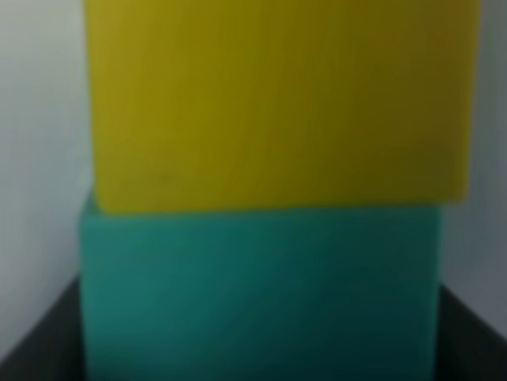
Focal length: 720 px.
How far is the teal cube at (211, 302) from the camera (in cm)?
8.7
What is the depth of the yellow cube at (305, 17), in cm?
7.8
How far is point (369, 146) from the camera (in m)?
0.082
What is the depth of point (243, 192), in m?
0.083
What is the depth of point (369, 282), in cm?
8.7
